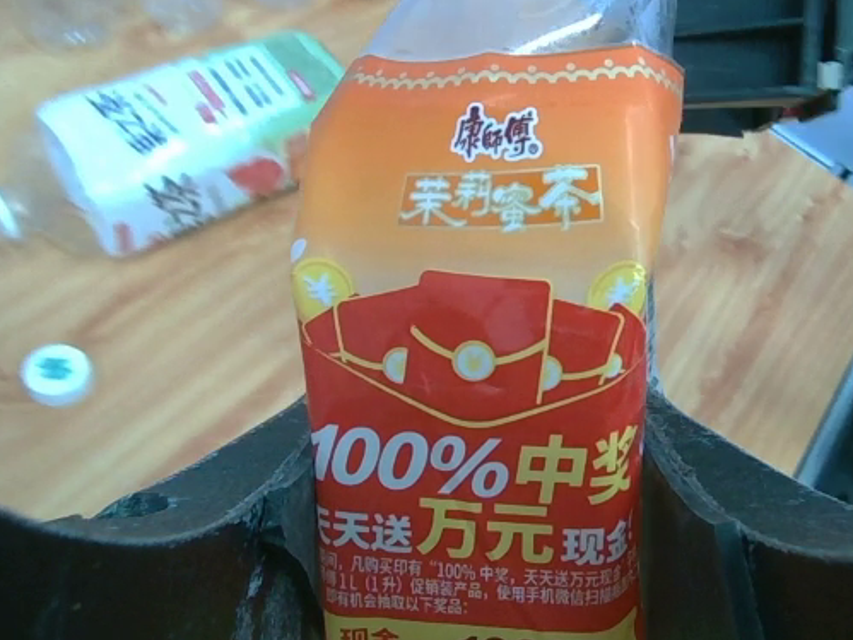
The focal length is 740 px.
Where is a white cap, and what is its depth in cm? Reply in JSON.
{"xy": [57, 373], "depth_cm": 37.5}
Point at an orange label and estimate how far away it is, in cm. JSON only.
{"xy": [484, 194], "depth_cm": 8.6}
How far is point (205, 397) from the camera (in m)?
0.40
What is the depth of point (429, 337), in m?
0.09
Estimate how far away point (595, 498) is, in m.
0.09
